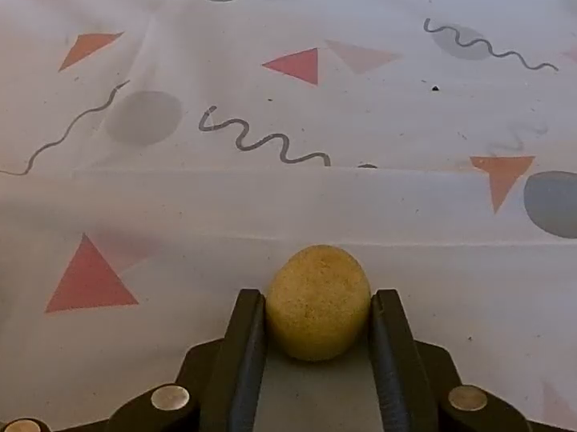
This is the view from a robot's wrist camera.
<question>how far away is the small round yellow fruit at pixel <320, 295> from the camera in this shot
Spell it out.</question>
<answer>Eleven centimetres.</answer>
<question>Quick one: is the small round yellow fruit at pixel <320, 295> under 6 centimetres wide? Reply YES or NO.</question>
<answer>YES.</answer>
